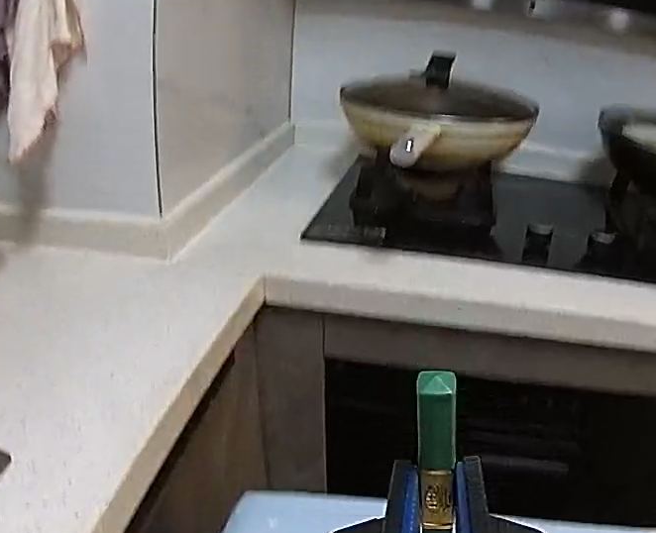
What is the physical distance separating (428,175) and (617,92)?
1.555 ft

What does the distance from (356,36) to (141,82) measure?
606 millimetres

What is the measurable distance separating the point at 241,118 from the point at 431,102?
32.8 cm

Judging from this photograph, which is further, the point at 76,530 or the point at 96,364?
the point at 96,364

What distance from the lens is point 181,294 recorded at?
715 millimetres

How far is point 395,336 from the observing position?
2.547 ft

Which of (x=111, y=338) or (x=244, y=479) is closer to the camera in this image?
(x=111, y=338)

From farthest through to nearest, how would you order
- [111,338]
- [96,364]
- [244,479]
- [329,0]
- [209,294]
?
[329,0] > [244,479] > [209,294] > [111,338] > [96,364]

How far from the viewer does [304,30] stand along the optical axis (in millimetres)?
1202

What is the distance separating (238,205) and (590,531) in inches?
28.45

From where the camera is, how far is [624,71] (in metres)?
1.07

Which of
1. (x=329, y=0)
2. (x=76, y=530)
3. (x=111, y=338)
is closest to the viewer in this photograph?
(x=76, y=530)

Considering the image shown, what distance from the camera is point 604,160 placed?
1.15 metres

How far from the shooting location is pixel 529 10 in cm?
103.2

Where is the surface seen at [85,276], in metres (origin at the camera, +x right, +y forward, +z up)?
(-0.316, 0.750, -0.008)

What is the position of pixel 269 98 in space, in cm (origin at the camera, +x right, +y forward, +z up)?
(-11.9, 114.3, 32.2)

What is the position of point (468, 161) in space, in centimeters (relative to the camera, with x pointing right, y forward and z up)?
(20.6, 88.9, 15.9)

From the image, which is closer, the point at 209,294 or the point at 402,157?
the point at 209,294

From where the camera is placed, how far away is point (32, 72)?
668 mm

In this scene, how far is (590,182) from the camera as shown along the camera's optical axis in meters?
1.15

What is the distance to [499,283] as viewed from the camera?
0.76m

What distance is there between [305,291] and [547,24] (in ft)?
2.46

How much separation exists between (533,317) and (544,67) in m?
0.64
